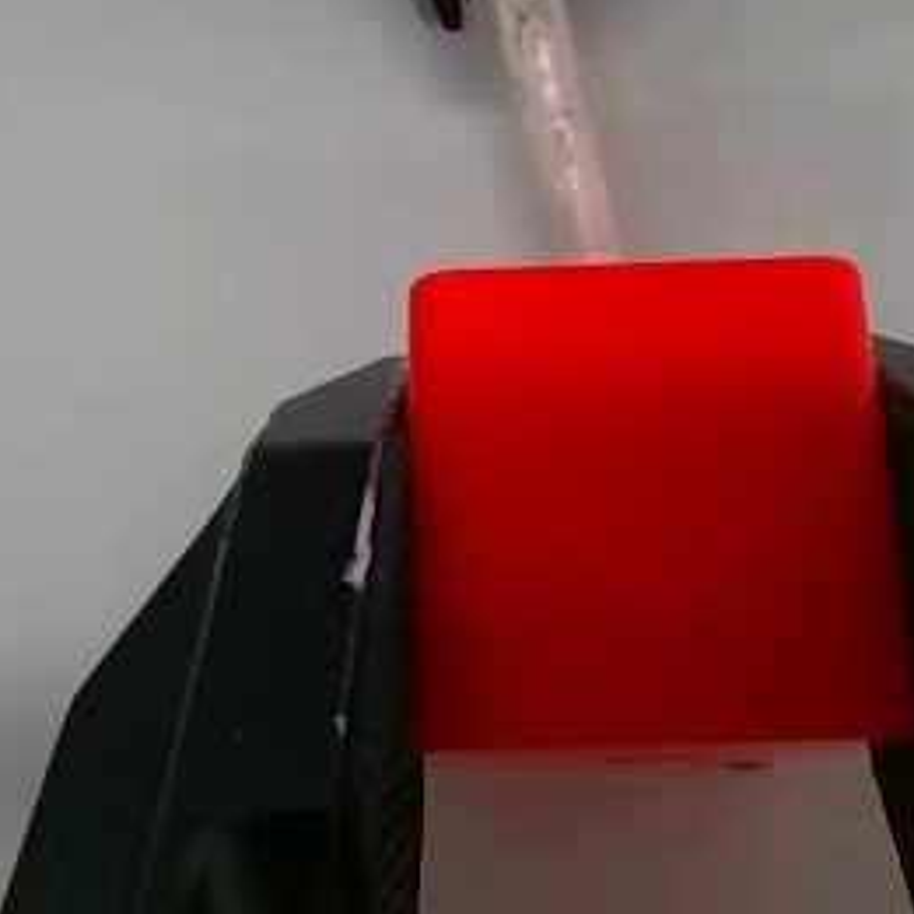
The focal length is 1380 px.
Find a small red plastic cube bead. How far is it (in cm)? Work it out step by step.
Position in the image: (653, 492)
Opposite edges: (648, 265), (667, 755)
Span in the image = sqrt((667 - 648)^2 + (755 - 265)^2) = 490 px
True span: about 2.8 cm
Distance from the camera = focal length * true span / span in the image = 1380 * 2.8 / 490 = 7.9 cm
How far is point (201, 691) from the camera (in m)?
0.063
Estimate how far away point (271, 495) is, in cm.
7.2
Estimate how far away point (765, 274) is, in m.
0.083
